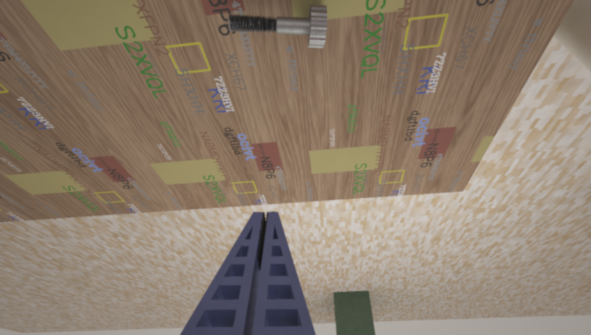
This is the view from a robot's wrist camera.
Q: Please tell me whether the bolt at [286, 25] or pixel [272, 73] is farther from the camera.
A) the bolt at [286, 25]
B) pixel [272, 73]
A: B)
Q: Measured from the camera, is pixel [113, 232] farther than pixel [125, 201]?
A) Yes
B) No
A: A)
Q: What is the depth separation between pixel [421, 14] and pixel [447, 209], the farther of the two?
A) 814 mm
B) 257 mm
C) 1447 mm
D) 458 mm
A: C)
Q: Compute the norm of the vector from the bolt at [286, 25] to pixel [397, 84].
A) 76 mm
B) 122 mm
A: B)
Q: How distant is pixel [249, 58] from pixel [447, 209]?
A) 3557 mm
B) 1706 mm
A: B)
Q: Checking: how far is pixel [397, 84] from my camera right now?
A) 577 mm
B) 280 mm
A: B)
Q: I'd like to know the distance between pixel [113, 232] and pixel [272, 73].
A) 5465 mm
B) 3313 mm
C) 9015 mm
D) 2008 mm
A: D)
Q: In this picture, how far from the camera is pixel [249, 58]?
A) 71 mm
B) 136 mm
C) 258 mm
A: C)
